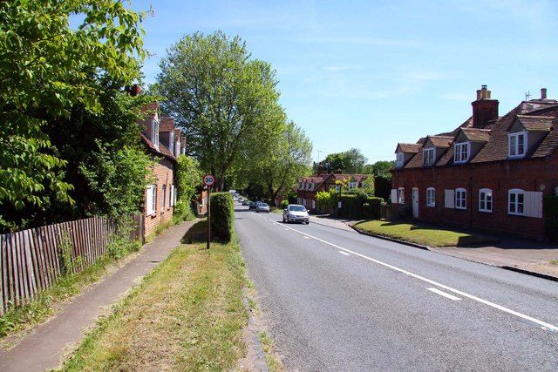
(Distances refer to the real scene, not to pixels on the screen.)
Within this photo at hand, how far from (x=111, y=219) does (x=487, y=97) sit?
29856mm

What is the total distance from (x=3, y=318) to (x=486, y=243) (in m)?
19.4

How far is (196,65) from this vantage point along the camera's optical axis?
119 ft

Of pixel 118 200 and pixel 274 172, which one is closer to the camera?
pixel 118 200

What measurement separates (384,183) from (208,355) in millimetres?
45232

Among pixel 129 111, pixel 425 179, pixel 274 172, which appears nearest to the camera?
pixel 129 111

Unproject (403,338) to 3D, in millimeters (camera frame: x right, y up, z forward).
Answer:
(1824, -2240, 6273)

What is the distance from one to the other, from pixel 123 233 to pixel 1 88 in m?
8.89

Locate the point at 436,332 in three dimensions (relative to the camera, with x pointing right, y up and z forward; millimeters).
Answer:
(2417, -2249, 6562)

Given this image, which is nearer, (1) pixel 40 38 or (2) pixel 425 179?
(1) pixel 40 38

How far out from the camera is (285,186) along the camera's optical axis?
78.4 metres

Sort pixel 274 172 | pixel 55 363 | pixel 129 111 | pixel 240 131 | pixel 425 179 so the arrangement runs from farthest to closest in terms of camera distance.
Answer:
pixel 274 172
pixel 240 131
pixel 425 179
pixel 129 111
pixel 55 363

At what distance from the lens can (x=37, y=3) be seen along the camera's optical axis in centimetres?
554

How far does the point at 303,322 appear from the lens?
7141mm

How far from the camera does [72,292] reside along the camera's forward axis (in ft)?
28.0

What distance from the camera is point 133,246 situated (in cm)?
1455

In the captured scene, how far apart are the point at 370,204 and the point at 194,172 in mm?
16589

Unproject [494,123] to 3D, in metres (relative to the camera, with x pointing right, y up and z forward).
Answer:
(15.37, 4.47, 30.44)

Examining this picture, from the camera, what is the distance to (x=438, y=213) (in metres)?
30.0

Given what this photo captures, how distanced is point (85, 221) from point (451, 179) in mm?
24384

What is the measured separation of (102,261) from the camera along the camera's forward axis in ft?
37.4

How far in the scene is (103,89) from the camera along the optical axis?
37.5ft

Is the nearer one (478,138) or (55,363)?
(55,363)
